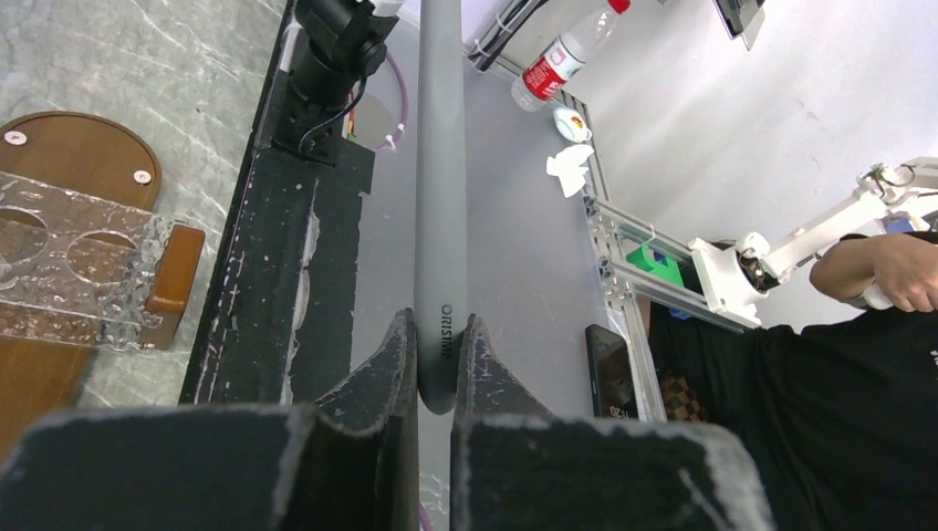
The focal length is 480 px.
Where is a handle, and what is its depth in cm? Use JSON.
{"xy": [440, 166], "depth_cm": 13.7}
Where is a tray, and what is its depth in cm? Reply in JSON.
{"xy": [77, 149], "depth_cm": 35.3}
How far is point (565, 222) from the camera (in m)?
0.744
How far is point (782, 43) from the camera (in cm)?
105.9
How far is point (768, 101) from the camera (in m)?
1.207
